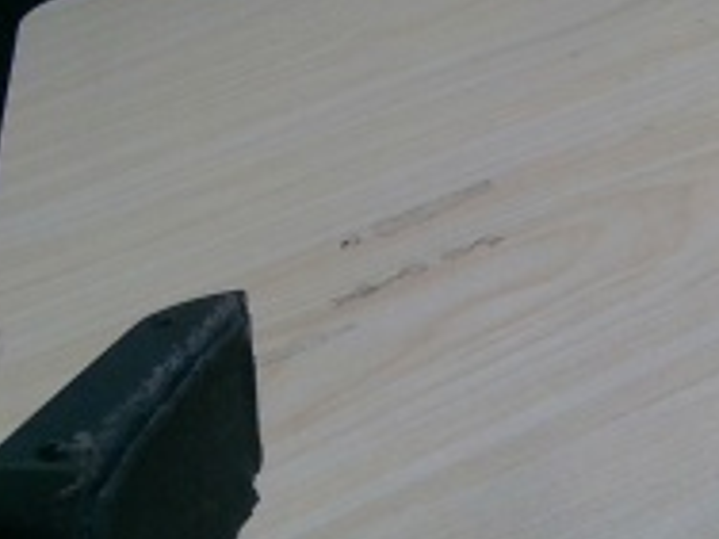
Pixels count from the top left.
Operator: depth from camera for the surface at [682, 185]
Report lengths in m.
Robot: 0.239 metres
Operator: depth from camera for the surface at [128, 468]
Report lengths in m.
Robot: 0.072 metres
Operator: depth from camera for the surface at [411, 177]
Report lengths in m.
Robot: 0.284 metres
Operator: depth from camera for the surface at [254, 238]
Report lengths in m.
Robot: 0.286 metres
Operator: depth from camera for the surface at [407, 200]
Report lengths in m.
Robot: 0.275 metres
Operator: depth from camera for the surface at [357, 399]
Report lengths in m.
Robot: 0.221 metres
